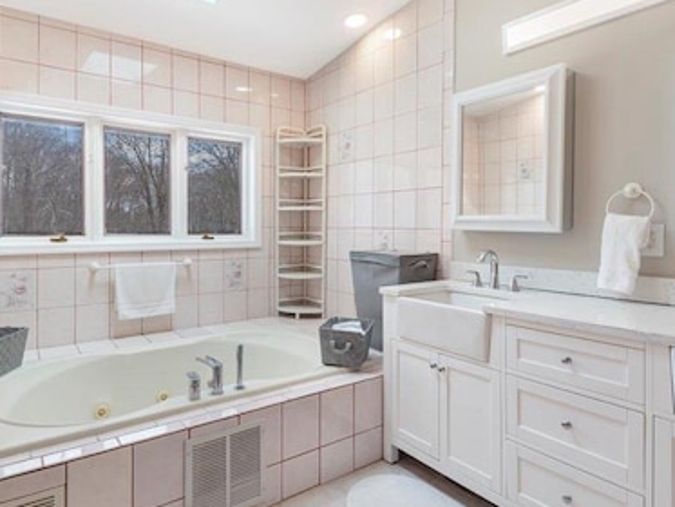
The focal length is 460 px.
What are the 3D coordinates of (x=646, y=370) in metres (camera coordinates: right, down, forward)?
(0.88, 0.34, 1.35)

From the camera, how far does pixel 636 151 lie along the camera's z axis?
6.04ft

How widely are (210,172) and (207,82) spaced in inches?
24.0

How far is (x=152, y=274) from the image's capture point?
9.35 ft

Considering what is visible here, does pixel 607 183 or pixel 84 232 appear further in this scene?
pixel 84 232

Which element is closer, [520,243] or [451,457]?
[451,457]

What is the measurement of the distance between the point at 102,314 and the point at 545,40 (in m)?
2.79

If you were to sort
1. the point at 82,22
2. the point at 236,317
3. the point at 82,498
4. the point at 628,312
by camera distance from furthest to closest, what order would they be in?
the point at 236,317 > the point at 82,22 > the point at 628,312 > the point at 82,498

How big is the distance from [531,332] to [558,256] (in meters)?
0.63

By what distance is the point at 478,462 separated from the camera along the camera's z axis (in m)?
1.78

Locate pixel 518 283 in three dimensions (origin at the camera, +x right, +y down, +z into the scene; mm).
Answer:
(844, 144, 2193)

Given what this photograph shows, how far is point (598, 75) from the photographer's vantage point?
6.39 ft

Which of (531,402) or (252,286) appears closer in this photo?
(531,402)

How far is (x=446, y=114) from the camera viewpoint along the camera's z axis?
2542 millimetres

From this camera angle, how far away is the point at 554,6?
2.09m

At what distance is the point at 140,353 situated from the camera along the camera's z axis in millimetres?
2483

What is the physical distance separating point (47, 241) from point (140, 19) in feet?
4.58

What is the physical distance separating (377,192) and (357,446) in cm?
156

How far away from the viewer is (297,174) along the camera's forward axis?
343 cm

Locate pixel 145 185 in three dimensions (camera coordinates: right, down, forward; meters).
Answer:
(-1.29, -0.45, 2.98)

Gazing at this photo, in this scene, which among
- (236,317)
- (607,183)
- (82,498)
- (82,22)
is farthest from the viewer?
(236,317)

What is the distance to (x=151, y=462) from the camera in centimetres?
151

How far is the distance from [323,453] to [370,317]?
0.89 metres
